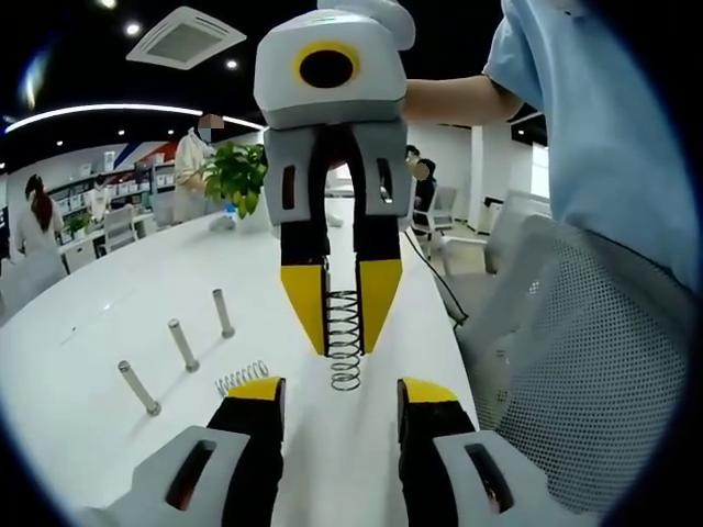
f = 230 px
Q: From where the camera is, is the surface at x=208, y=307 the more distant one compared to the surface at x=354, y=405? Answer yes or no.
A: Yes.
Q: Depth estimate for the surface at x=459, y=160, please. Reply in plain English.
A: It's 4243 mm away.
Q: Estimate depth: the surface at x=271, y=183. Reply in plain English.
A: 112 mm from the camera.
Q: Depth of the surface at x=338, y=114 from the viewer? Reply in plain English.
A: It's 104 mm away.
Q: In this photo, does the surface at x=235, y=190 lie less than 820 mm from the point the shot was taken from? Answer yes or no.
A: Yes.
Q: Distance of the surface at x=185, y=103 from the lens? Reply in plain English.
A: Close to 2796 mm.
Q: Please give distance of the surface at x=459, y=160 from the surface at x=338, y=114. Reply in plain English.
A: They're about 5395 mm apart.
